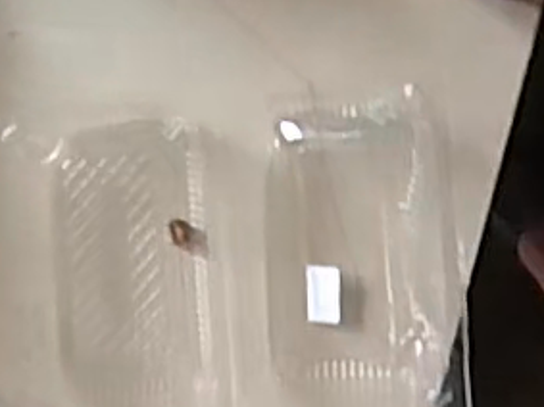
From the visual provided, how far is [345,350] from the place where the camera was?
615 millimetres

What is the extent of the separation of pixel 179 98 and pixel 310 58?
0.076m

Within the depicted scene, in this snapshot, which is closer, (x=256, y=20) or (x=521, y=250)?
(x=256, y=20)

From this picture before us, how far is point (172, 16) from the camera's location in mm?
600

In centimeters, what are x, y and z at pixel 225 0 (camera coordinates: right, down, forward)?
(-2.6, -11.2, 59.7)

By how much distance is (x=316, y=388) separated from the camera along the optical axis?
2.033 ft

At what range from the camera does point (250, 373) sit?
0.619m

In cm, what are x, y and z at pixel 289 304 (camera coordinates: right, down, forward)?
(1.0, 5.6, 61.4)

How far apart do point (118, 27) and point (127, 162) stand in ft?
0.247

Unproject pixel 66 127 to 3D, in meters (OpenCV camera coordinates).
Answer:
(-0.115, -0.042, 0.605)

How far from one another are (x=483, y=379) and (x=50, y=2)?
526 millimetres

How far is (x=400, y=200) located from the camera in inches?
23.31

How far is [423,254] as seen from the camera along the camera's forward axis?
597 mm

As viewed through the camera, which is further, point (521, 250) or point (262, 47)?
point (521, 250)

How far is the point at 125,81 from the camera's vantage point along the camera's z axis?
0.604 m

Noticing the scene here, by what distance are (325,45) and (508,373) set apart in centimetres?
45.6

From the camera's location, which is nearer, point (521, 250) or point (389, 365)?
point (389, 365)

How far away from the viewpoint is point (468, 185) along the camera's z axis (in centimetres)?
59.5

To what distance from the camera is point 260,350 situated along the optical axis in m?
0.617

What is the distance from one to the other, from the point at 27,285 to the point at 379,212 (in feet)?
0.663

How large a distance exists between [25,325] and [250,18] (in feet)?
0.705
